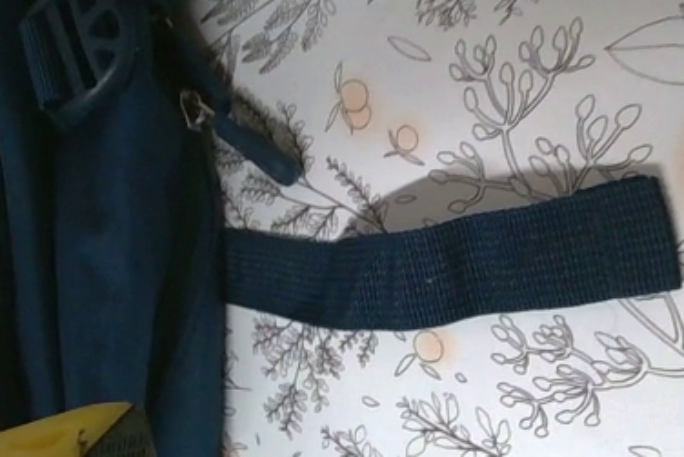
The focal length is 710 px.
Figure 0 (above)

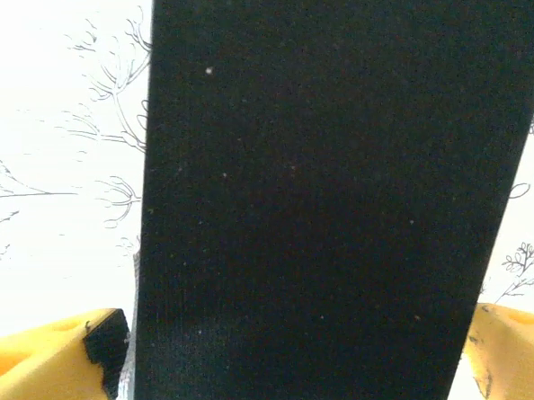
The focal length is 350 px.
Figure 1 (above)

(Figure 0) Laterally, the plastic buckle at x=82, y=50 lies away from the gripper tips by 9 centimeters to the left.
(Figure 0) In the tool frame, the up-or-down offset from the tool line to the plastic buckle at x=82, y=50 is 2 centimeters up.
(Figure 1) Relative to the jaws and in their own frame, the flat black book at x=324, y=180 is 1 centimeter to the right, 4 centimeters up and 0 centimeters back.
